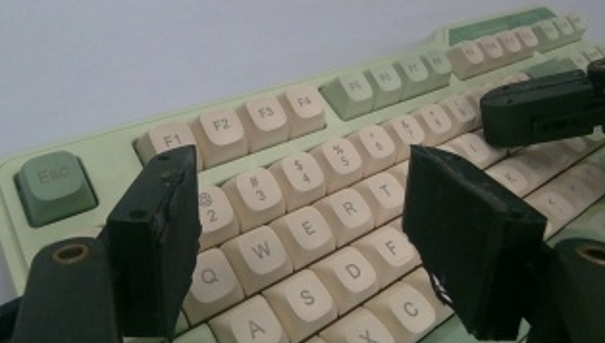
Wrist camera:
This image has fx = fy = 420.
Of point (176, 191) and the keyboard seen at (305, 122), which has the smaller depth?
point (176, 191)
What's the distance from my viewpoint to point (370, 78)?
approx. 19.1cm
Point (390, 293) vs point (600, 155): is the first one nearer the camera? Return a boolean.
true
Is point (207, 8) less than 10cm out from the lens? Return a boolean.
false
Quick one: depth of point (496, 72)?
approx. 23.9cm
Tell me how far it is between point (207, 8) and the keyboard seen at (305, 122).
approx. 13.3cm
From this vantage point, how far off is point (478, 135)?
approx. 19.8cm
